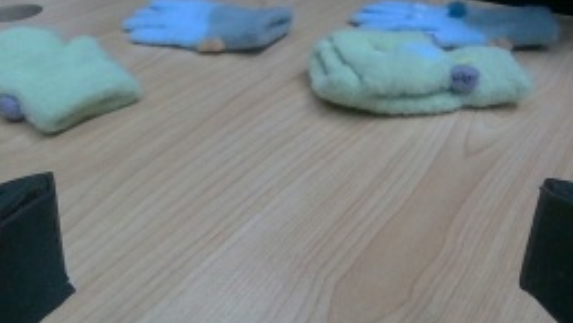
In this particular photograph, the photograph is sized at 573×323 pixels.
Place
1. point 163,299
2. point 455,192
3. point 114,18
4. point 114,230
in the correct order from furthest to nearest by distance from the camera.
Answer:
1. point 114,18
2. point 455,192
3. point 114,230
4. point 163,299

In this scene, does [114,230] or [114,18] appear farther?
[114,18]

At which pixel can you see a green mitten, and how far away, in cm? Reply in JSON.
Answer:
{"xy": [41, 79], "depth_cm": 25.7}

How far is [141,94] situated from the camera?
0.28m

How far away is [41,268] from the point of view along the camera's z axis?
8.1cm

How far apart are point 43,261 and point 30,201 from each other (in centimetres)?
1.1

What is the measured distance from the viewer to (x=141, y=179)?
214 millimetres

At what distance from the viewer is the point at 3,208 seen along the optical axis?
7.3 cm

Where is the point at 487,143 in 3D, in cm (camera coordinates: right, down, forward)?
(9.7, -0.8, 24.5)

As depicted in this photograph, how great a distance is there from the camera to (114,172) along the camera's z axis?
21.8 centimetres

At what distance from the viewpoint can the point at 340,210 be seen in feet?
0.66

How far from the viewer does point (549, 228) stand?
88 mm

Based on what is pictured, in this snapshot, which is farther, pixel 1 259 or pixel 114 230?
pixel 114 230

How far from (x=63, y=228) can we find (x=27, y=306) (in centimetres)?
11.9

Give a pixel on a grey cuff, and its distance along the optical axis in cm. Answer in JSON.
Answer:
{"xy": [208, 21], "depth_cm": 35.5}

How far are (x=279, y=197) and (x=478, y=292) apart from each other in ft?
0.27

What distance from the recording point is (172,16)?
0.37 m

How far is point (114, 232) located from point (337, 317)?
0.09 m

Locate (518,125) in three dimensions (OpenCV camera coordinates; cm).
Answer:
(11.9, -1.8, 26.0)
